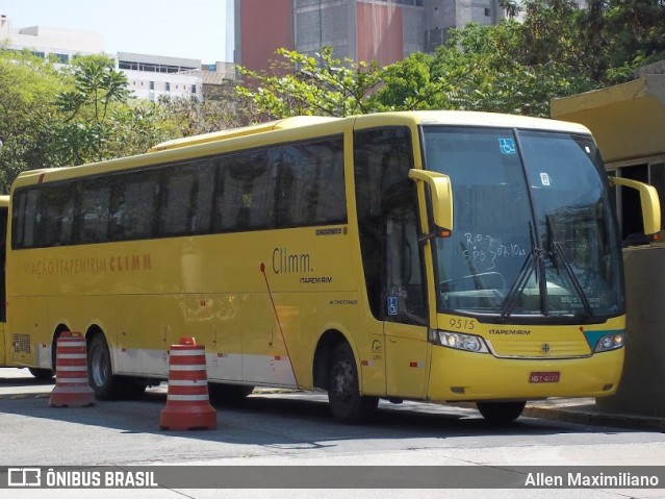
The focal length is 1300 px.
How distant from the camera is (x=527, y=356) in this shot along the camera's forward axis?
47.1ft

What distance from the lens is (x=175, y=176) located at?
19.5 meters

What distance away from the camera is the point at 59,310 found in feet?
73.8

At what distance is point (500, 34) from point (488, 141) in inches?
979

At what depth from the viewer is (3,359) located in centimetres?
2453

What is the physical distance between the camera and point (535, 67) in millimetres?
35060

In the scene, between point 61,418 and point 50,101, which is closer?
point 61,418

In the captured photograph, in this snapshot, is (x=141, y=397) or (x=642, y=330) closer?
(x=642, y=330)

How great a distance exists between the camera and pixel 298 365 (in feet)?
54.5

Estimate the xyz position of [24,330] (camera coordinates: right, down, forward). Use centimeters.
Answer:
(-558, 147, 2358)

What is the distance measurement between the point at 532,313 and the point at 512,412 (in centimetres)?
224

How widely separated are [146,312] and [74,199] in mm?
3042

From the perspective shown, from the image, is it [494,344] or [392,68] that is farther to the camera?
[392,68]

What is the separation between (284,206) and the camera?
16.9m

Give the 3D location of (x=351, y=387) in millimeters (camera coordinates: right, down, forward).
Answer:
(224, 1643, 15570)

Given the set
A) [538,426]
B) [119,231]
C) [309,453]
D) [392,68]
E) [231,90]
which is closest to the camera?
[309,453]

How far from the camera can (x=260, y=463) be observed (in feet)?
38.3

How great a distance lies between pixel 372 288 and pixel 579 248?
243 centimetres

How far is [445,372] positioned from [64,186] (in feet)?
34.6

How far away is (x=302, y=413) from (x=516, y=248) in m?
4.90

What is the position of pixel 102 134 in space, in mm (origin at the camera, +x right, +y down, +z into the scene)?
(-9392, -4675, 53160)

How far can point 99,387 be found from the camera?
21423 millimetres

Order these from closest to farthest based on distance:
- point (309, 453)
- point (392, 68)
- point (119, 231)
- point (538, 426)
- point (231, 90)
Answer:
point (309, 453) → point (538, 426) → point (119, 231) → point (392, 68) → point (231, 90)
